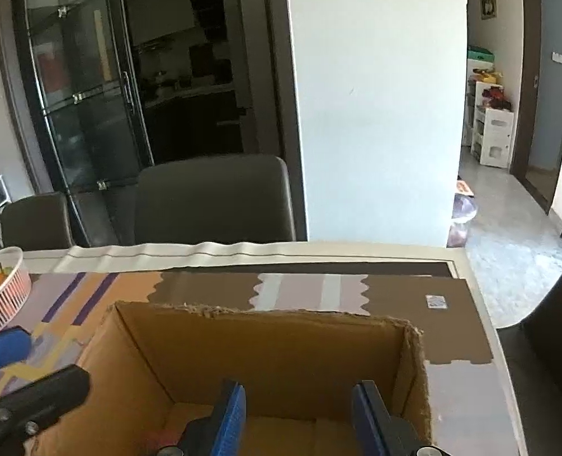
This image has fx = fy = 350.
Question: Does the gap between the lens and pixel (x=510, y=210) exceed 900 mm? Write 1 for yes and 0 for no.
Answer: 1

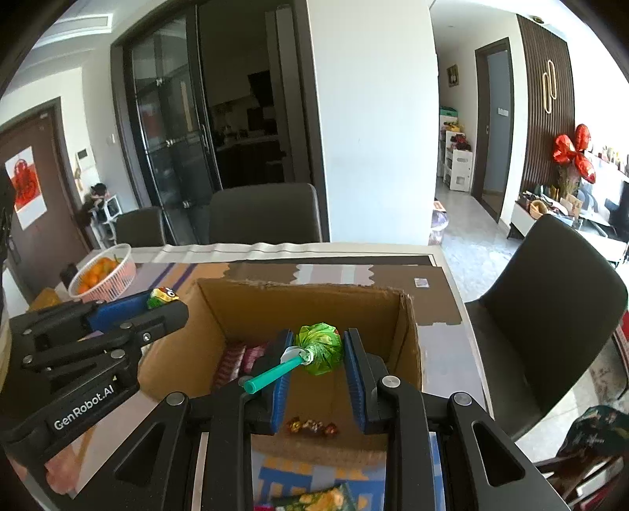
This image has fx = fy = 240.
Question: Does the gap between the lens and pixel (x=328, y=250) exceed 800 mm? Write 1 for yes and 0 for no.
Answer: 0

